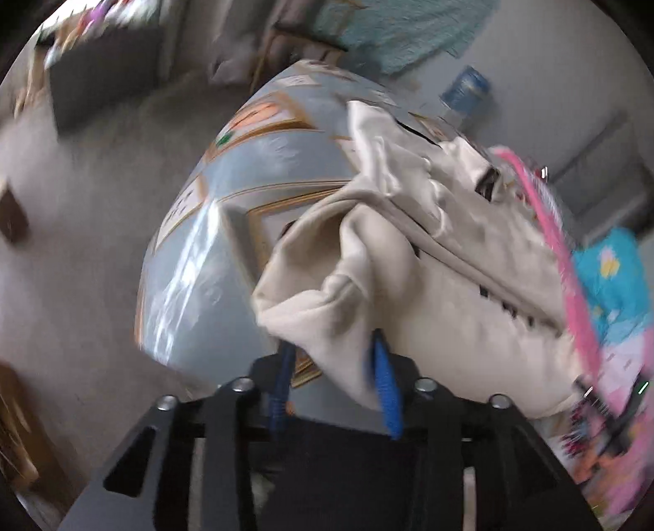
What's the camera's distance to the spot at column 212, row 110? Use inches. About 35.9 in
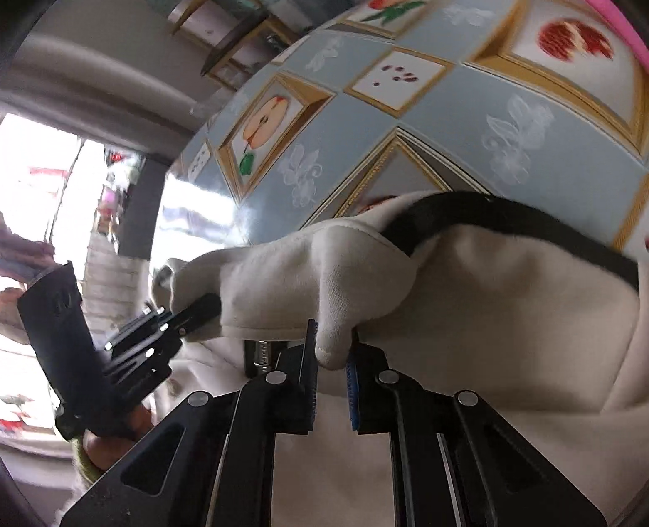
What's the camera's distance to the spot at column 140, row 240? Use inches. About 45.7 in
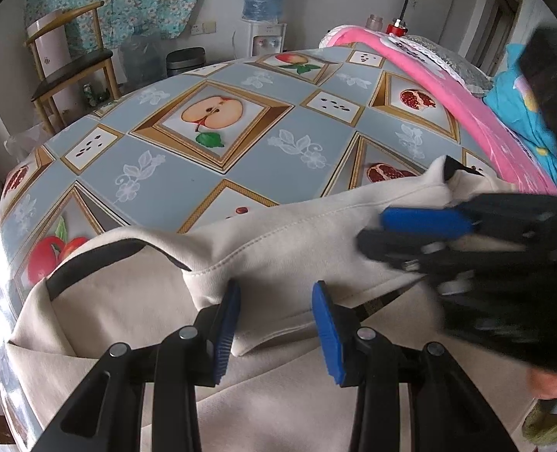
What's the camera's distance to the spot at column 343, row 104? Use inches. About 10.7 in
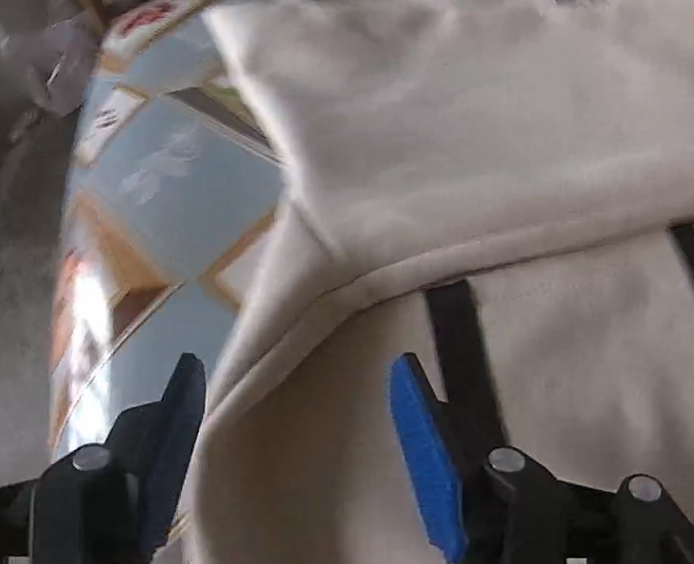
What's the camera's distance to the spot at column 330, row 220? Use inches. About 7.4 in
